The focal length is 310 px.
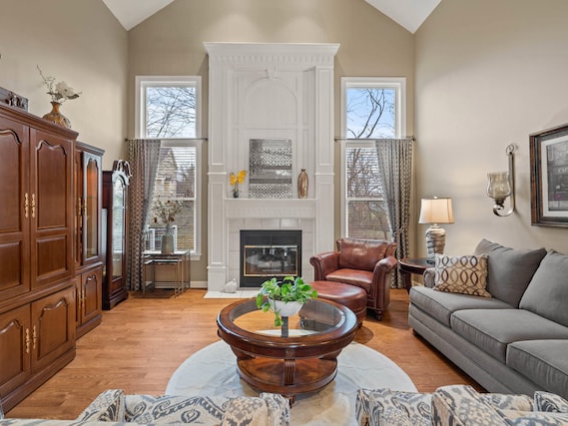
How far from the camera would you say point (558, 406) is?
92 cm

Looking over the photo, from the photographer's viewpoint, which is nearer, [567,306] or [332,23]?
[567,306]

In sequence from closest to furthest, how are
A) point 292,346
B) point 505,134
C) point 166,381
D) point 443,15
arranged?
point 292,346
point 166,381
point 505,134
point 443,15

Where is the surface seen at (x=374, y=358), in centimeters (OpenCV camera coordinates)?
(78, 126, 268)

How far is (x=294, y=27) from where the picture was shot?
498cm

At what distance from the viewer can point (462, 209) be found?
3.92 metres

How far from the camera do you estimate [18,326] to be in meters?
2.05

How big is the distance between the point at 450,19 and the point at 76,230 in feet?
17.2

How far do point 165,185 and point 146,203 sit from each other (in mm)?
418

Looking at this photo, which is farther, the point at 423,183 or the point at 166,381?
the point at 423,183

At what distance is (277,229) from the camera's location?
4.97 metres

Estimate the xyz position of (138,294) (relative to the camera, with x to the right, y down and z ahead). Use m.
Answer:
(-2.18, 1.22, 4.54)

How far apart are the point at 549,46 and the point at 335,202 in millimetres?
3058

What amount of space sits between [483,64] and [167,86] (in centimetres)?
446

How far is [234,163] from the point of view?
16.1ft

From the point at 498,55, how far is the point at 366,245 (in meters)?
2.52

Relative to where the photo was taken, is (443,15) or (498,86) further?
(443,15)

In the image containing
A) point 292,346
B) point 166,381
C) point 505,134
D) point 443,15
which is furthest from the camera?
point 443,15

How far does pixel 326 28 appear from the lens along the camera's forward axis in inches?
197

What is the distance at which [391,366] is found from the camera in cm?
256

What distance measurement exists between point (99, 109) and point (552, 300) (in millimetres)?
5263

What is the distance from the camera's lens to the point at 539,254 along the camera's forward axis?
2.62 meters

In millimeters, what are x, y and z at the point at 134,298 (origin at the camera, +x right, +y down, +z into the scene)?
(-2154, 1233, 4360)
